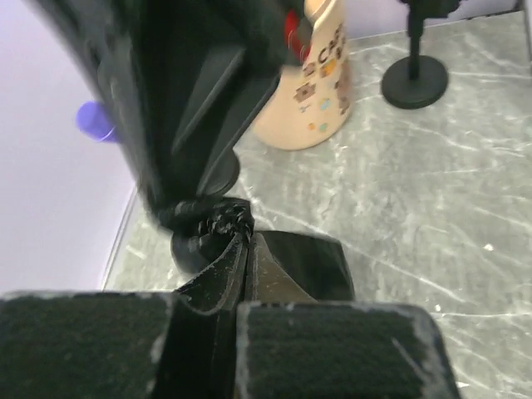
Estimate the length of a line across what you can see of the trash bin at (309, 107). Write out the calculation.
True size: about 22.1 cm
Edges: (287, 149), (344, 20)
Size in the image = sqrt((344 - 287)^2 + (149 - 20)^2) = 141 px
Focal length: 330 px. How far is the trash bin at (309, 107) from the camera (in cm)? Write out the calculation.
Distance = focal length * true size / size in the image = 330 * 22.1 / 141 = 51.7 cm
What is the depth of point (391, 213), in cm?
49.7
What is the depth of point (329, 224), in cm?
52.7
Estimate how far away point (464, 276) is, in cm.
42.9
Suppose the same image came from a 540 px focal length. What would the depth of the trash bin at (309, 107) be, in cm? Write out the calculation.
Distance = focal length * true size / size in the image = 540 * 22.1 / 141 = 84.6 cm
